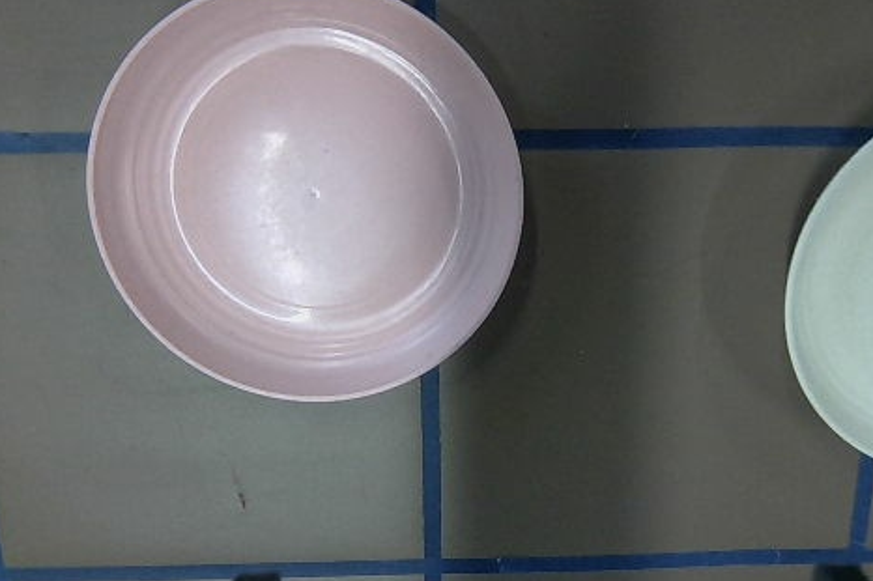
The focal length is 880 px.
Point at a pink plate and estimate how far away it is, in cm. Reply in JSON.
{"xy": [305, 182], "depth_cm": 43.1}
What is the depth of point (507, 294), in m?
0.46
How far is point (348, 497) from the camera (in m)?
0.49
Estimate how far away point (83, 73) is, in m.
0.41
